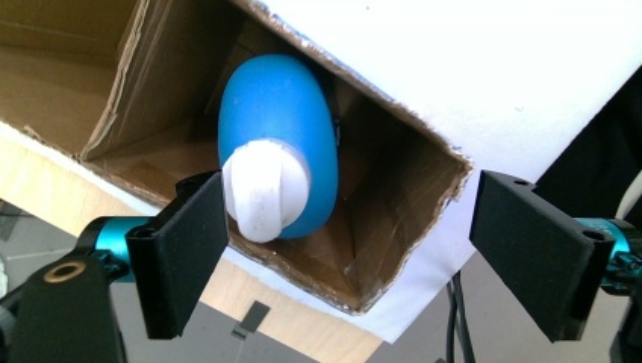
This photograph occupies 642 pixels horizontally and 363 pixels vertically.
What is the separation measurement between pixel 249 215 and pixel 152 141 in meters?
0.121

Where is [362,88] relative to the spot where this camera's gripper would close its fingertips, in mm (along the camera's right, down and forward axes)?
(7, -45, 19)

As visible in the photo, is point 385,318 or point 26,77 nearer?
point 26,77

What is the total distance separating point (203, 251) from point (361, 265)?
0.128 meters

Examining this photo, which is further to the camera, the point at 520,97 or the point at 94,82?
the point at 520,97

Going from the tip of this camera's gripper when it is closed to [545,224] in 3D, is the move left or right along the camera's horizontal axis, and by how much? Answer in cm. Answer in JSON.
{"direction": "right", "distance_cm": 4.2}

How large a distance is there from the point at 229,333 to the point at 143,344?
356 millimetres

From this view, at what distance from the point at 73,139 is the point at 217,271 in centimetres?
24.8

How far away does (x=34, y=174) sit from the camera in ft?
1.137

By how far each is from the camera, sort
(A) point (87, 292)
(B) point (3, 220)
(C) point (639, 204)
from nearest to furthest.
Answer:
(A) point (87, 292)
(C) point (639, 204)
(B) point (3, 220)

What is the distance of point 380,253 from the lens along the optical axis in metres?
0.184

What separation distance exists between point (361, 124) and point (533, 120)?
155 millimetres

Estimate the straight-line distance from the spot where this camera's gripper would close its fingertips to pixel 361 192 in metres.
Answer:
0.179

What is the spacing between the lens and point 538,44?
0.902 ft

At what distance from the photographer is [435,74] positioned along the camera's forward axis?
11.23 inches

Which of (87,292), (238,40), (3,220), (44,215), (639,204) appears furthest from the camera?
(3,220)

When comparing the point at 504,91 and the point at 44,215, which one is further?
the point at 44,215

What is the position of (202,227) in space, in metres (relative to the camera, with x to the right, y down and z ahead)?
(-0.031, 0.012, 0.085)

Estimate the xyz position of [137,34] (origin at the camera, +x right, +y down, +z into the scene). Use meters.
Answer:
(-0.072, -0.058, 0.128)

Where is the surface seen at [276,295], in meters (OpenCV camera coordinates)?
(-0.052, 0.132, 0.378)

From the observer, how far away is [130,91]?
0.144 meters

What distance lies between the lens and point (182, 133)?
0.227 m

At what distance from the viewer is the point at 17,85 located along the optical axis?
168 mm

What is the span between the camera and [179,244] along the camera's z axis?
7.3 centimetres

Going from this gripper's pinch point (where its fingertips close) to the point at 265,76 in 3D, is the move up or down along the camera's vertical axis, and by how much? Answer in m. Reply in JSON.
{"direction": "up", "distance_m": 0.052}

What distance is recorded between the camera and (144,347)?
1278 mm

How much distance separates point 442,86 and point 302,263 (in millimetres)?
208
